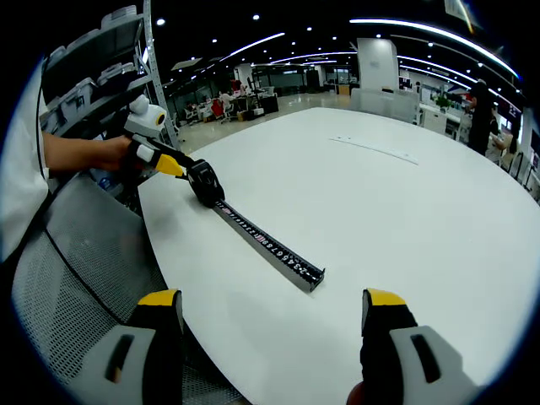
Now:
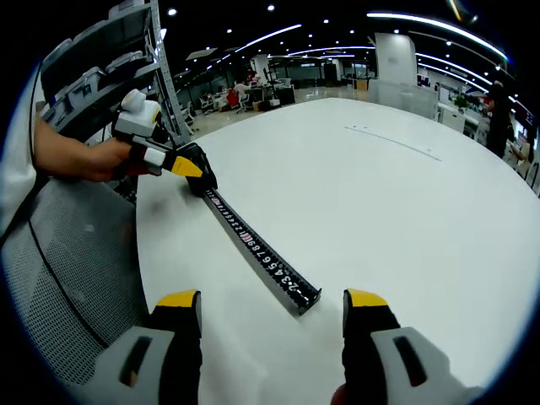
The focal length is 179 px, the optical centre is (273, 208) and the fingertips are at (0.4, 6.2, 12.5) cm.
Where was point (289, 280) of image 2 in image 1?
[300, 266]
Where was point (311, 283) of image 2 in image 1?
[316, 266]
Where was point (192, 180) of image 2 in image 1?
[203, 192]
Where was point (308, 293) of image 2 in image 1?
[315, 274]
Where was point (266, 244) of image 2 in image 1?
[277, 242]
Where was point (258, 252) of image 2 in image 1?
[272, 249]
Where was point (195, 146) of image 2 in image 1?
[203, 162]
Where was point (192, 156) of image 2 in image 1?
[203, 171]
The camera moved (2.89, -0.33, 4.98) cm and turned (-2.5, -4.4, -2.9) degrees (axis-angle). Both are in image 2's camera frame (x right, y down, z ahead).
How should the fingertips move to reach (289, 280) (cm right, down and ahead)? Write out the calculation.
Match in image 1: (300, 266)
Lens distortion: small
With the camera's turn undone = (300, 266) rotated by (2.5, 4.4, 2.9) degrees = (311, 260)
Parallax in x = 311 - 289 = 22 px
Pixels from centre = 311 - 273 = 38 px
Depth = (focal length * move right - pixels from centre * move ahead) / parallax = (179 * 2.89 - 38 * 4.98) / 22 = (517.31 - 189.24) / 22 = 328.07 / 22 = 14.9 cm
Right of the camera ~ 1.5 cm
Down from the camera ~ 6.4 cm
Offset = (right, down, depth) - fingertips = (1.5, 6.4, 14.9) - (0.4, 6.2, 12.5) = (1.1, 0.2, 2.4) cm
Between the fingers? no
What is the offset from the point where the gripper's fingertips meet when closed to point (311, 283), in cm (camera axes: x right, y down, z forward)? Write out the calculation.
Match in image 1: (316, 266)
Lens distortion: small
With the camera's turn undone = (316, 266) rotated by (2.5, 4.4, 2.9) degrees = (327, 261)
Parallax in y = 261 - 283 = -22 px
Pixels from centre = 261 - 208 = 53 px
Depth = (focal length * move down - pixels from centre * move ahead) / parallax = (179 * (-0.33) - 53 * 4.98) / (-22) = (-59.07 - 263.94) / (-22) = -323.01 / (-22) = 14.7 cm
Right of the camera ~ 3.4 cm
Down from the camera ~ 6.6 cm
Offset = (right, down, depth) - fingertips = (3.4, 6.6, 14.7) - (0.4, 6.2, 12.5) = (3.0, 0.4, 2.2) cm
Between the fingers? no
